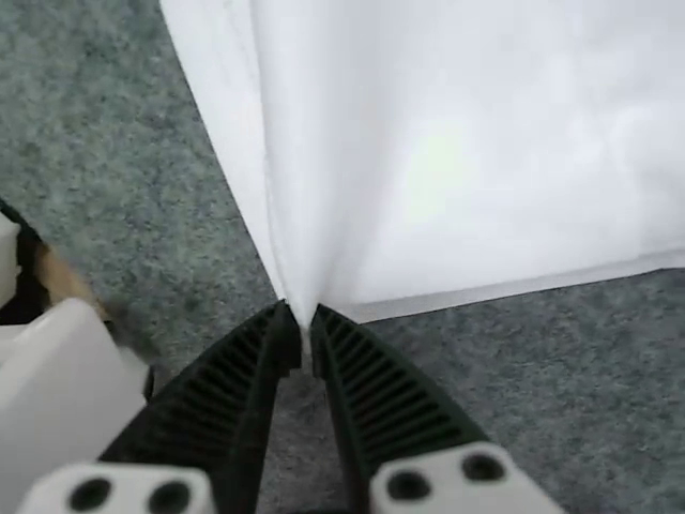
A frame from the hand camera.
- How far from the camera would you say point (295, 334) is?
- 0.128 m
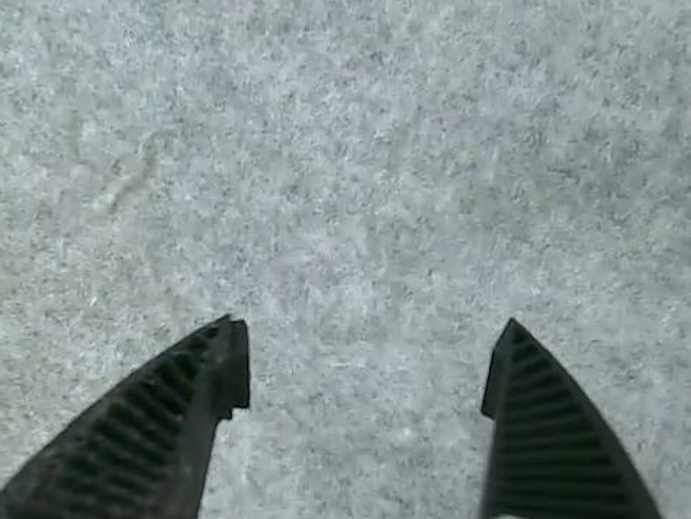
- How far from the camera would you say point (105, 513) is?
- 0.081 m
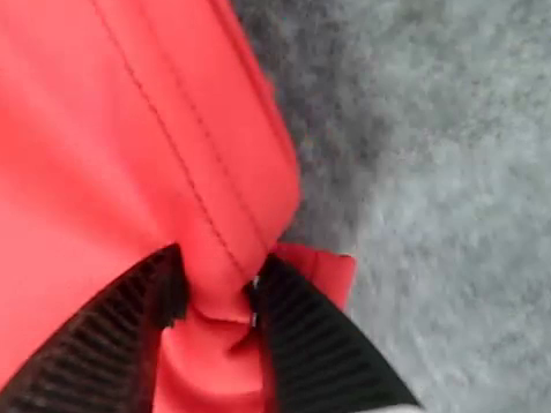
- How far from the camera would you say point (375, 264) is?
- 0.131 m
